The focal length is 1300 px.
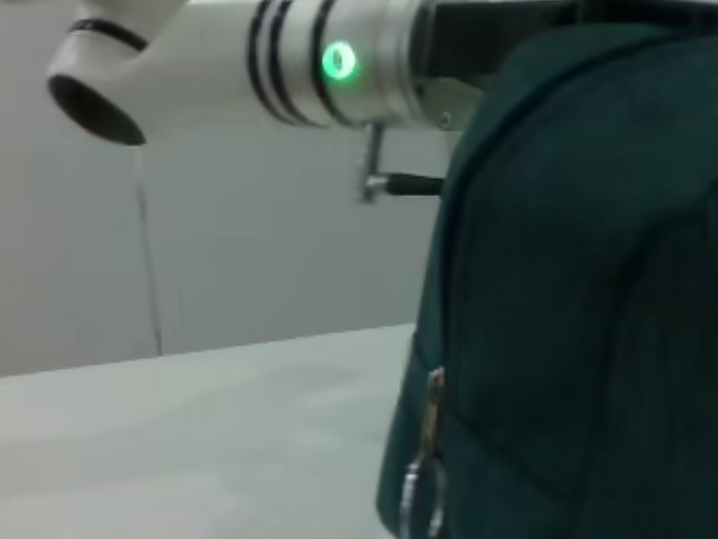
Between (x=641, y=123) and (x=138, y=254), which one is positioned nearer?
(x=641, y=123)

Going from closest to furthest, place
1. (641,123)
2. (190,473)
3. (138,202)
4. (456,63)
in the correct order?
(641,123)
(456,63)
(190,473)
(138,202)

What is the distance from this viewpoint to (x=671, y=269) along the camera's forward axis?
0.988 feet

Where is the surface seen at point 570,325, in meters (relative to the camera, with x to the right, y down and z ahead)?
(0.052, 0.014, 0.318)

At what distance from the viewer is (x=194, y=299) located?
1497mm

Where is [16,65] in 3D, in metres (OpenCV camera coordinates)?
(-0.365, -0.218, 1.435)

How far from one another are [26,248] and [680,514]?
127.5cm

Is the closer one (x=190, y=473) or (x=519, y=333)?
(x=519, y=333)

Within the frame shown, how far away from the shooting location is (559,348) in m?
0.32

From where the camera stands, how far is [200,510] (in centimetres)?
56.5

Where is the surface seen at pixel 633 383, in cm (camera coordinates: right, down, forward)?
(6.7, 2.8, 31.4)

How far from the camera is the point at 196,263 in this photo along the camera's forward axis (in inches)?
58.37

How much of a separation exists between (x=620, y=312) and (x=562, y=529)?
0.07m

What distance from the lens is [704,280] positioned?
0.984ft

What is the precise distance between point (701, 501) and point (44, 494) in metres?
0.36

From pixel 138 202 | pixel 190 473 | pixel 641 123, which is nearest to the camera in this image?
pixel 641 123

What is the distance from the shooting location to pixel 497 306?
13.09 inches

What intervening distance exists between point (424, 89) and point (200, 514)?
20.8 cm

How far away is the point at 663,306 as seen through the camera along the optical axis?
30.5 centimetres

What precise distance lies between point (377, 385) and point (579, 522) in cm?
40.7

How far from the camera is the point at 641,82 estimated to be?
0.33 m

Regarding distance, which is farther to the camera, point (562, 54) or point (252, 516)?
point (252, 516)

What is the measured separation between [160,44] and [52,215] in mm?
984
